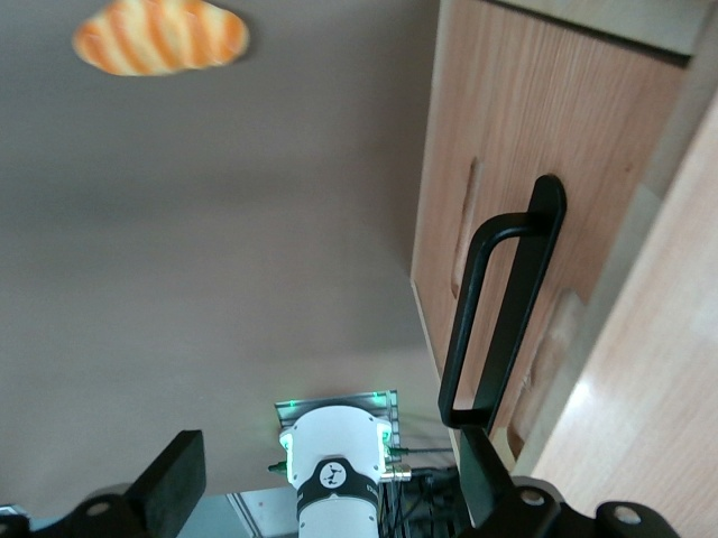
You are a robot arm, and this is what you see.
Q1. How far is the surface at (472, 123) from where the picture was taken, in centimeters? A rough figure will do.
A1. 32

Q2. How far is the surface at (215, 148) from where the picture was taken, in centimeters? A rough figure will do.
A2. 44

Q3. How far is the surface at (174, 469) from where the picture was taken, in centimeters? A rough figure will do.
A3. 12

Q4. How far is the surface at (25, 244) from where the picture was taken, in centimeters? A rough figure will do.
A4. 49

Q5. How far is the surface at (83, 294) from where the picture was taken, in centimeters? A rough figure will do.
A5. 54

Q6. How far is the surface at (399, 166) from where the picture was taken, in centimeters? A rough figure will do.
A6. 47

